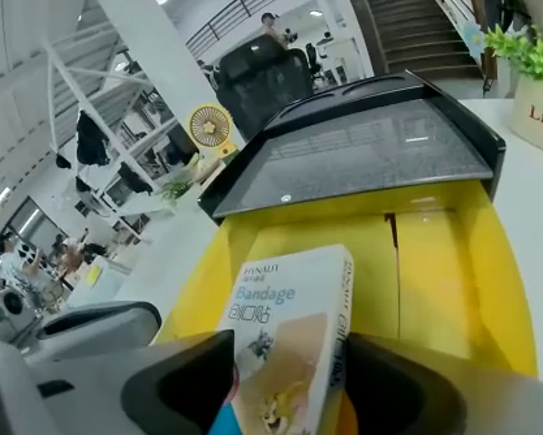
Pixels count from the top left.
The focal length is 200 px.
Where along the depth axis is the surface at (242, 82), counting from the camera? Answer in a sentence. The surface at (242, 82) is at a depth of 962 mm.
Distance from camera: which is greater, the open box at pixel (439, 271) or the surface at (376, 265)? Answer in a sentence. Ranking the open box at pixel (439, 271) and the surface at (376, 265) by depth, the farther comes out as the surface at (376, 265).
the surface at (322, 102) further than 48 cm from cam No.
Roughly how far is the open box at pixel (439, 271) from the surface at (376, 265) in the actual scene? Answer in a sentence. As the crow flies, the open box at pixel (439, 271) to the surface at (376, 265) is 42 mm.
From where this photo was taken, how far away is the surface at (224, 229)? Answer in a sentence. The distance between the lens and the surface at (224, 229) is 175 mm.
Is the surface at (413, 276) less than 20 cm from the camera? Yes.
